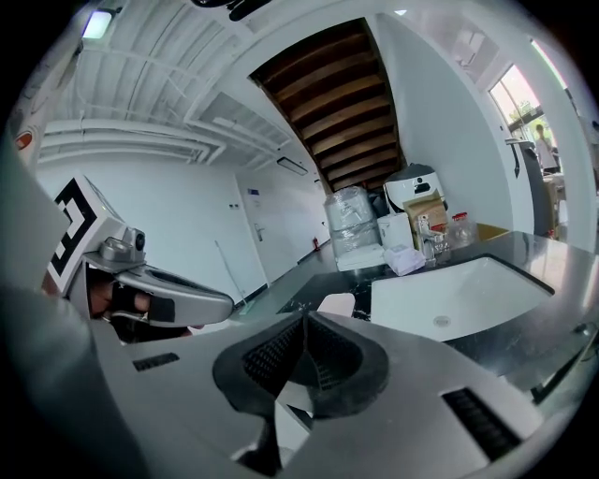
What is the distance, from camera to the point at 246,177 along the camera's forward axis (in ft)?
8.191

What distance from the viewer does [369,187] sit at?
7.663ft

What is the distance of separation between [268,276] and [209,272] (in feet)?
3.503

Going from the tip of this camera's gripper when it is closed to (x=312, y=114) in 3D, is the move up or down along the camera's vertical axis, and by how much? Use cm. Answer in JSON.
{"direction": "up", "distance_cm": 157.9}

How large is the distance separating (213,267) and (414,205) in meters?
2.270

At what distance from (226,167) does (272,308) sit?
7.763 ft

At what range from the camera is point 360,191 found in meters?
1.457

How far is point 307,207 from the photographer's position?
4.420 meters

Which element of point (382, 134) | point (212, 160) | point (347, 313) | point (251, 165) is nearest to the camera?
point (347, 313)

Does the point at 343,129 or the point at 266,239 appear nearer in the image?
the point at 343,129

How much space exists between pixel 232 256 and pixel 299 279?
3.838ft

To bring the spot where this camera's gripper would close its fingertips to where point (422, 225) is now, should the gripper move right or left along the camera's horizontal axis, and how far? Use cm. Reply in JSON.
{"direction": "right", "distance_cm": 42.8}

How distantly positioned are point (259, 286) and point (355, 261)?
1.711 m

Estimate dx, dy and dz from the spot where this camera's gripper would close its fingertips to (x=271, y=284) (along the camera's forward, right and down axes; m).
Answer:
(2.379, -0.552, 0.735)

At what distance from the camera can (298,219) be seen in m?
3.767

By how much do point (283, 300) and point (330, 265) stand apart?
1270mm

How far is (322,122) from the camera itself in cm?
147.1

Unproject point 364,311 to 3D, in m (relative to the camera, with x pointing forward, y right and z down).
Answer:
(0.316, 0.154, 0.173)

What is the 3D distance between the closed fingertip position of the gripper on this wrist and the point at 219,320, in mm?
73

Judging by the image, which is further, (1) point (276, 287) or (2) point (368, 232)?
(1) point (276, 287)

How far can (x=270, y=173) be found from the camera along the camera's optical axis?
124.13 inches

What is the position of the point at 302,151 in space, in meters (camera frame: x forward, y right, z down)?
(2.989, 0.005, -2.130)

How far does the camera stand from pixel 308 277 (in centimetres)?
239.9

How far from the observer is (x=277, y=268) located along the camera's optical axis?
8.907 ft

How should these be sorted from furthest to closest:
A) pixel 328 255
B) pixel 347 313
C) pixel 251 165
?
pixel 328 255 > pixel 251 165 > pixel 347 313

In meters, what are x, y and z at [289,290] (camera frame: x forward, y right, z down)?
(2.081, -0.196, 0.743)

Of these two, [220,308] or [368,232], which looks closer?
[220,308]
